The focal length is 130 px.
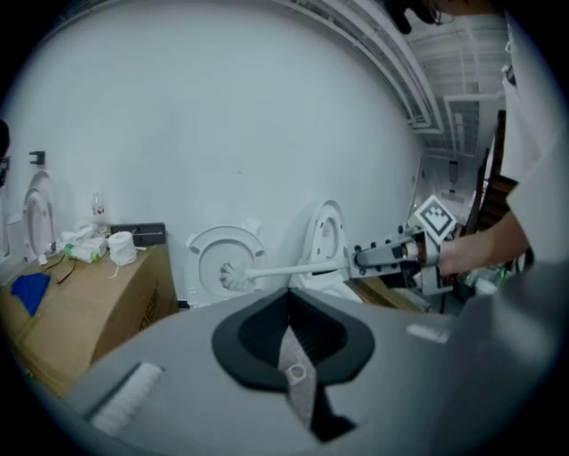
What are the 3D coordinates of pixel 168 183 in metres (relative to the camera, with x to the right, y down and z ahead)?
(-0.645, -0.217, 0.588)

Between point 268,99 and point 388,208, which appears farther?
point 388,208

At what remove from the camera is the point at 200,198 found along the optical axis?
0.687m

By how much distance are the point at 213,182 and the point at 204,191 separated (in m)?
0.076

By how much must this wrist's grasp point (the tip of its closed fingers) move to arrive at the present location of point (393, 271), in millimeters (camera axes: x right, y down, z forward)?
(177, 29, 75)

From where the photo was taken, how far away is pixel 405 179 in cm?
167.8

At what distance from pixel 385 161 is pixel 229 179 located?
170.1cm

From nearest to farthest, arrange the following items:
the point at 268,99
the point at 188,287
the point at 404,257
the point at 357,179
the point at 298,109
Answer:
the point at 404,257, the point at 188,287, the point at 268,99, the point at 298,109, the point at 357,179

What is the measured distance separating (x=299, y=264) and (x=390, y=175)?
162.3 cm

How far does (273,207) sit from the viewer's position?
895 mm

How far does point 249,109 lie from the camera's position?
2.126 ft

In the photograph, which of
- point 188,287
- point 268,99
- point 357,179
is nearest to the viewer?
point 188,287

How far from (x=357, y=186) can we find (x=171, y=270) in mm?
1672

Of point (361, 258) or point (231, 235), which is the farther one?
point (231, 235)

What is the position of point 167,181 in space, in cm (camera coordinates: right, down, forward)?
(-64.8, -23.1, 58.1)

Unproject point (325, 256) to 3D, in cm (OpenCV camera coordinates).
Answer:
(30.1, 24.5, 95.5)

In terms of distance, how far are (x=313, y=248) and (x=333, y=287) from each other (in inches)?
17.70

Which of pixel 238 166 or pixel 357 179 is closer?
pixel 238 166

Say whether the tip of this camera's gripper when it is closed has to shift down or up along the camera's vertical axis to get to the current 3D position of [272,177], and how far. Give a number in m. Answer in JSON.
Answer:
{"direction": "up", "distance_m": 0.345}

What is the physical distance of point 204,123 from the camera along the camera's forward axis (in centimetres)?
57.6

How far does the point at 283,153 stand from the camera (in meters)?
0.814

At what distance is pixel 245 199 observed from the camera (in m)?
0.799

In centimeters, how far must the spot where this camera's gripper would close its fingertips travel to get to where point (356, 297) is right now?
107.0

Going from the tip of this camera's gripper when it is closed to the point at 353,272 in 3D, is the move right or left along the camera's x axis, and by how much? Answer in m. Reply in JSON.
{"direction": "right", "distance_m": 0.109}

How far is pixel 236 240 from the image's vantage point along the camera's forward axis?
0.540 metres

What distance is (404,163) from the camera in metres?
1.545

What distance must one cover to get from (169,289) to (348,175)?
5.278 feet
